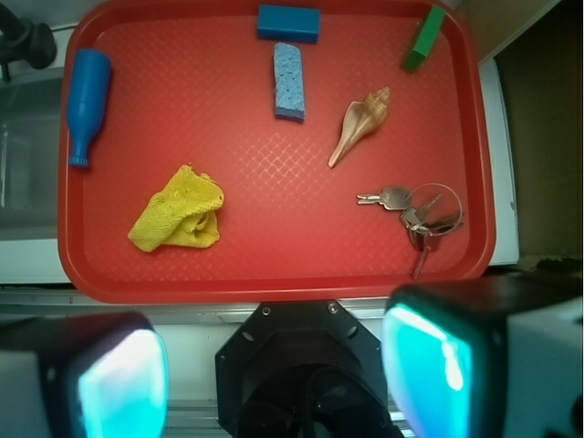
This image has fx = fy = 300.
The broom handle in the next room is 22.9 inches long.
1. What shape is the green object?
It is a rectangular block.
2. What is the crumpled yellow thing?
A cloth
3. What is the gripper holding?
Nothing
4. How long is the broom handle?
22.9 inches
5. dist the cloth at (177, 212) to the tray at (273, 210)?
0.085 m.
